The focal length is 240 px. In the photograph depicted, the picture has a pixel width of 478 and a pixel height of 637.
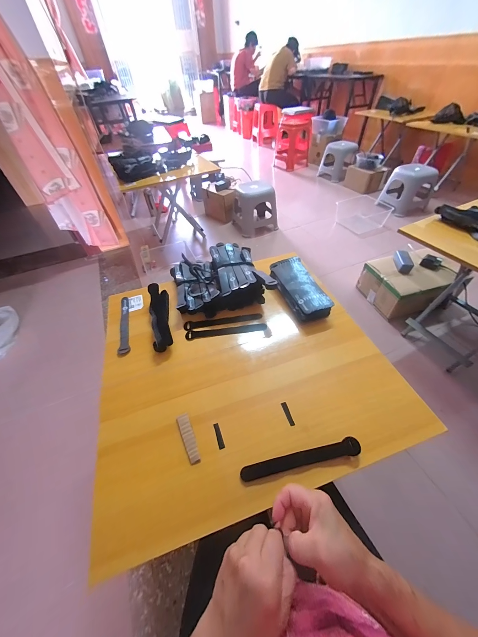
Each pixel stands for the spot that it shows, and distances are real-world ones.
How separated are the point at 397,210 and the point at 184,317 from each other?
6.720 feet

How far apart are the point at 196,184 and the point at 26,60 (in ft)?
4.289

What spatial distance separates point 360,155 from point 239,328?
2442mm

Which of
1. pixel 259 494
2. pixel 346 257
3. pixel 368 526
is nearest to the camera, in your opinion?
pixel 259 494

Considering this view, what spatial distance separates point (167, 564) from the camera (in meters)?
0.655

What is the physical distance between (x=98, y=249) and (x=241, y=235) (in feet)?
3.469

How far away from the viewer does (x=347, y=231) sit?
5.986ft

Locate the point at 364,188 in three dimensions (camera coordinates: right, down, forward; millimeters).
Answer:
(1161, -1197, 2179)

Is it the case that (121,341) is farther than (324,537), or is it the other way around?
(121,341)

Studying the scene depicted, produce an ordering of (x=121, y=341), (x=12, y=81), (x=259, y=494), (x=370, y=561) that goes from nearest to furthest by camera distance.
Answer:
(x=370, y=561), (x=259, y=494), (x=121, y=341), (x=12, y=81)

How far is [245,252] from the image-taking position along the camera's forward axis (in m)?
0.670

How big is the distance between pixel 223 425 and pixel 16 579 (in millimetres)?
997

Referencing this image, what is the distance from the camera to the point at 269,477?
1.256 feet

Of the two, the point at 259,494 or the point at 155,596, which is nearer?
the point at 259,494

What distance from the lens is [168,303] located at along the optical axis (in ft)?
2.088

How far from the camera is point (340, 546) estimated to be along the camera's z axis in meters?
0.246

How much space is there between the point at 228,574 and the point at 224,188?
2.062 meters

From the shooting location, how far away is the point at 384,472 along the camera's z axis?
0.774 metres

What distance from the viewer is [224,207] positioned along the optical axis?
1.830 metres

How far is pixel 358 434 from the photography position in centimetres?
41.2

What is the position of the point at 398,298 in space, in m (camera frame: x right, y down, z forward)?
(0.734, -0.091, 1.087)

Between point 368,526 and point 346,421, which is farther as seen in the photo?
point 368,526

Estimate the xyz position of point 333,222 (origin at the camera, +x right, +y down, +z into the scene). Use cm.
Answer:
(76.9, -77.8, 191.4)
